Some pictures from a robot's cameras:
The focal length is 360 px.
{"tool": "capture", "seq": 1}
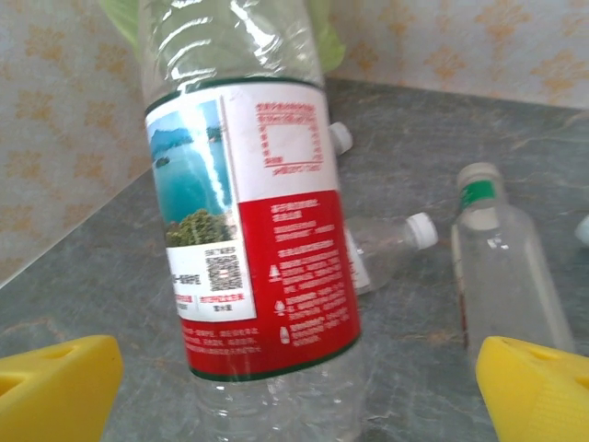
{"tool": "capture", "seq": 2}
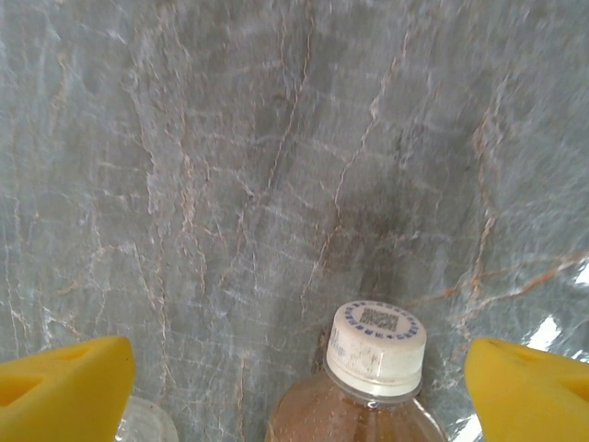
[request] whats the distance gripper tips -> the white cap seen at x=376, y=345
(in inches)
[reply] roughly 1.0 inches
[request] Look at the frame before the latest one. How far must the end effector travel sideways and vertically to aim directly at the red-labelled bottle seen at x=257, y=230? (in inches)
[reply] left by 0.5 inches / up by 0.8 inches
